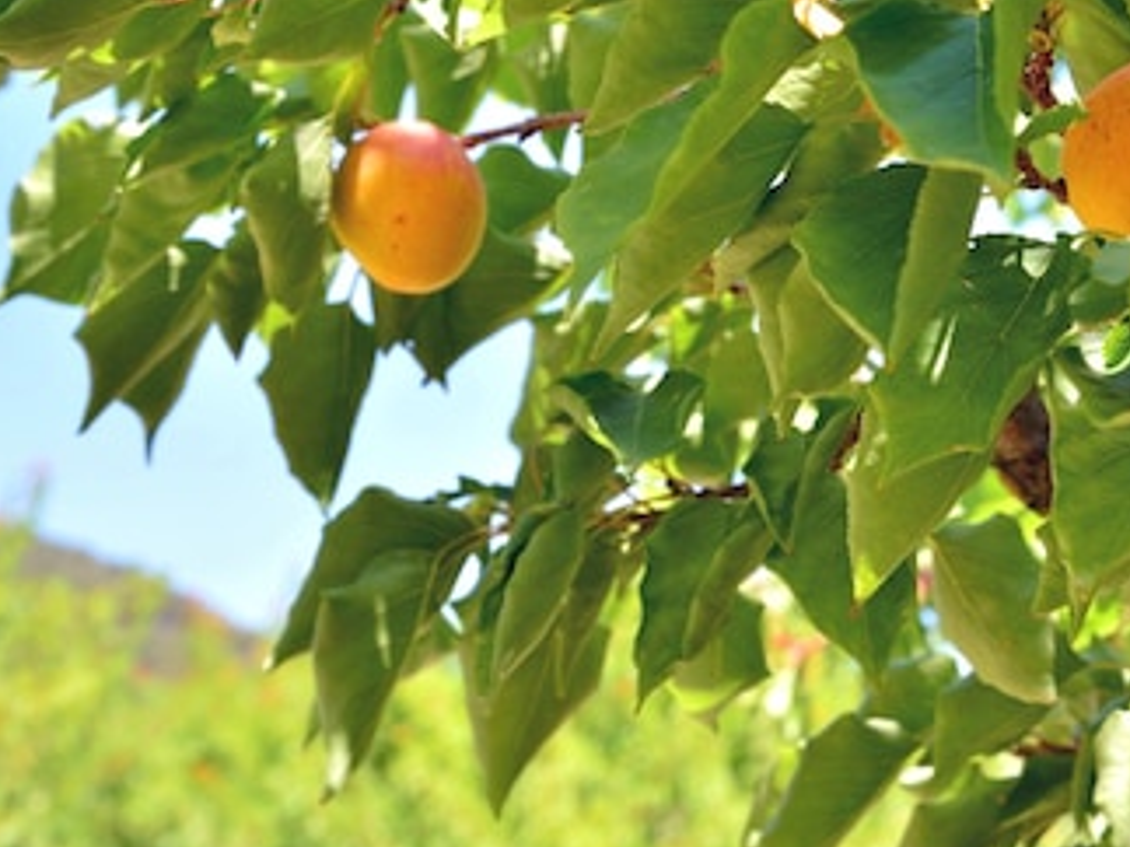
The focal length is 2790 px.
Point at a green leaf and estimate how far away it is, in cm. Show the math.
Location: (949, 400)
Edges: (858, 589), (1037, 246)
Apparent span = √((1037 - 858)² + (589 - 246)²) = 387 px
Physical span ≈ 7.7 cm
Depth = focal length · physical span / apparent span = 2790 · 7.7 / 387 = 55.5 cm
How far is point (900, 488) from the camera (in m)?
0.585
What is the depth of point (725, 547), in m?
0.687
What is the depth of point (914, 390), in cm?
54.6
